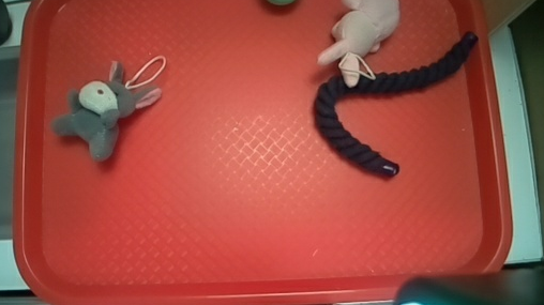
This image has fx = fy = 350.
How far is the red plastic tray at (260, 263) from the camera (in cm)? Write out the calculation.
Real size ≈ 40.8 cm
Edges: (16, 140), (498, 121)
Apparent size = √((498 - 16)² + (140 - 121)²) = 482 px
Distance from the camera = focal length · real size / apparent size = 350 · 40.8 / 482 = 29.6 cm
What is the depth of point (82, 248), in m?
0.290
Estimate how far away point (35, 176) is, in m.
0.290
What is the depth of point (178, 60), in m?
0.305
